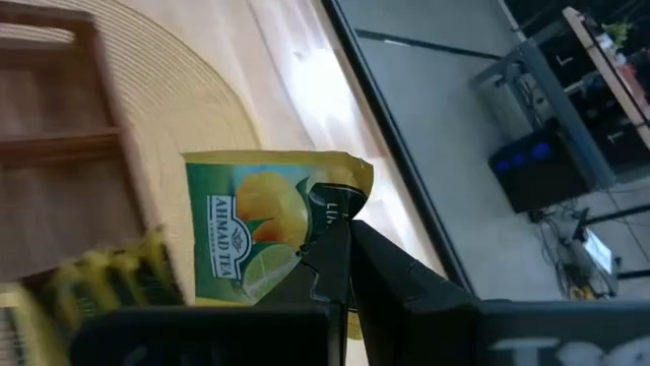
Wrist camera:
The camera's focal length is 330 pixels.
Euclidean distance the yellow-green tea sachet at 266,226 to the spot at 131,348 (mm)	79
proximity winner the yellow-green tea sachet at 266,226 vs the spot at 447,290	spot at 447,290
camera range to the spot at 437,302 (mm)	59
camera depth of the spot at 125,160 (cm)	22.2
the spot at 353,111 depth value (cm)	45.1
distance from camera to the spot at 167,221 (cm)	26.1
